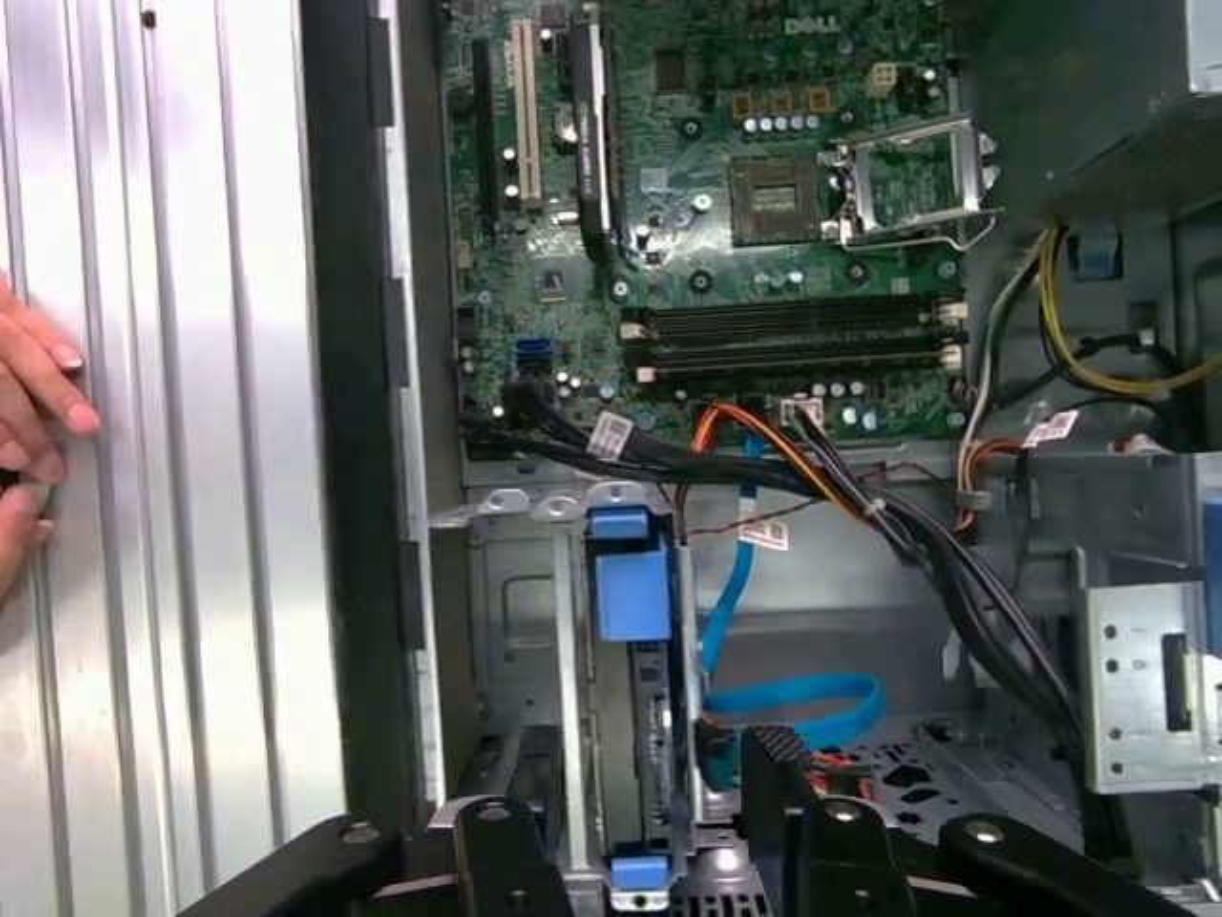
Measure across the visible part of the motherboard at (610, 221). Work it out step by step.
Physical size ≈ 22.1 cm
Endpoints: (451, 221), (904, 221)
Apparent size = 904 − 451 = 453 px
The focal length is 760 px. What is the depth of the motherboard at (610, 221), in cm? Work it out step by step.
Depth = focal length × physical size / apparent size = 760 × 22.1 / 453 = 37.1 cm
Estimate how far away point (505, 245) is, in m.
0.37
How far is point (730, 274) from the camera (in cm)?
36.9
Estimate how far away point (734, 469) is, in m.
0.31
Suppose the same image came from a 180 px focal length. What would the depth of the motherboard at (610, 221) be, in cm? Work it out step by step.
Depth = focal length × physical size / apparent size = 180 × 22.1 / 453 = 8.8 cm
